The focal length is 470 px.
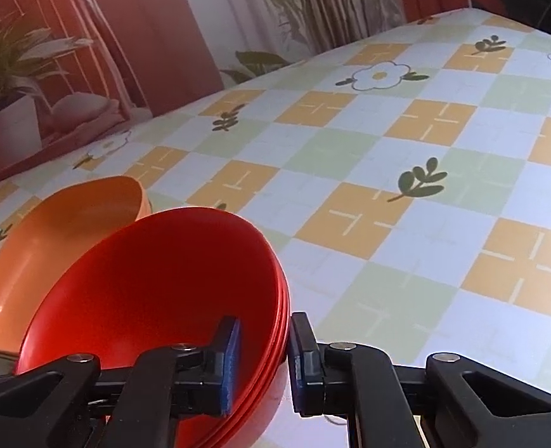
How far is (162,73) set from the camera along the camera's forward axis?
2.099 feet

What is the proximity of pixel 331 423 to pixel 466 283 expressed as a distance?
10.0cm

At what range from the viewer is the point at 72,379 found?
3.22 inches

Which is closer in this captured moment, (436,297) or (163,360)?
(163,360)

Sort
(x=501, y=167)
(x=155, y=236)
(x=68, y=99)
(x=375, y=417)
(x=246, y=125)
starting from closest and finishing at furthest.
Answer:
(x=375, y=417)
(x=155, y=236)
(x=501, y=167)
(x=246, y=125)
(x=68, y=99)

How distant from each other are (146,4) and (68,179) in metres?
0.27

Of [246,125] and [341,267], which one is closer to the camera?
[341,267]

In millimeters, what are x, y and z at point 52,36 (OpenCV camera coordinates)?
(-303, -255, 560)

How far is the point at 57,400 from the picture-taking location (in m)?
0.07

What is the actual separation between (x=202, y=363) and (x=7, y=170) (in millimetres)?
694

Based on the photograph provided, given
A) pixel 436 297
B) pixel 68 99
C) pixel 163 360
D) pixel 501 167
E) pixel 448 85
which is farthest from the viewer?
pixel 68 99

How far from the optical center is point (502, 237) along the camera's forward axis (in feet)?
0.80

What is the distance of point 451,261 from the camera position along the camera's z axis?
0.25 m

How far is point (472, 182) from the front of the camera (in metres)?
0.28

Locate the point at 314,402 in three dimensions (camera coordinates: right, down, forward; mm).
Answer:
(8, 39, 97)

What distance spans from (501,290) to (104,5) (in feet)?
1.90

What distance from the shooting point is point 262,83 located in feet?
1.65

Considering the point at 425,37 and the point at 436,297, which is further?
the point at 425,37

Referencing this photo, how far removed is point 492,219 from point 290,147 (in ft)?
0.59

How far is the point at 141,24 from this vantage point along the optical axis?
588 millimetres

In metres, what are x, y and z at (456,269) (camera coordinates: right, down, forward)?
(0.097, 0.025, 0.241)

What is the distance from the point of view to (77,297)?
0.612 ft

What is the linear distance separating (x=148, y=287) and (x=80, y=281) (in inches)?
1.19
